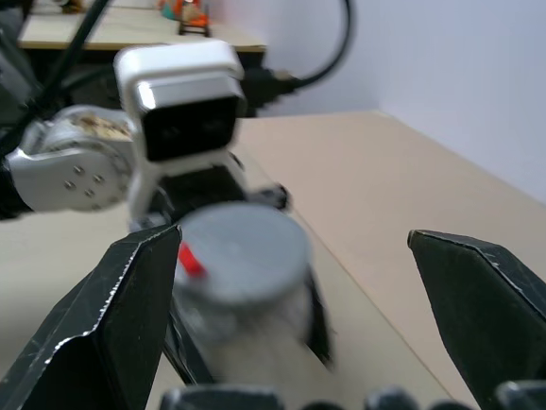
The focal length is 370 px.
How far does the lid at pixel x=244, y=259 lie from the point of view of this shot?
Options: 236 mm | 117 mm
117 mm
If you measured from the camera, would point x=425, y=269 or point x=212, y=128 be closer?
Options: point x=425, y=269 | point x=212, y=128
point x=425, y=269
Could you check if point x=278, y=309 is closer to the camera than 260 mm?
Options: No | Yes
Yes
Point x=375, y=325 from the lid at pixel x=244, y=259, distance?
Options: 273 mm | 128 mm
273 mm
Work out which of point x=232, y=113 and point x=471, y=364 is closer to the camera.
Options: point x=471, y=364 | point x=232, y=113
point x=471, y=364
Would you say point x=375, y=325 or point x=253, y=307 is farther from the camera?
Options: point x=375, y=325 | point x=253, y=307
point x=375, y=325
